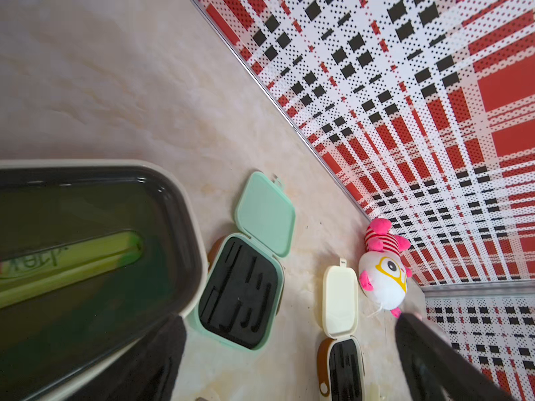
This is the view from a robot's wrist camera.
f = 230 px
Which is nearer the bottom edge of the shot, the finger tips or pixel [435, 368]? pixel [435, 368]
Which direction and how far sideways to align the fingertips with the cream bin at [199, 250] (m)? left by 0.071
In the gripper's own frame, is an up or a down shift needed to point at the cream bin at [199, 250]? down
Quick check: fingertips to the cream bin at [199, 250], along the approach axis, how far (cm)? 8.1
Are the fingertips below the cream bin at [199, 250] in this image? yes
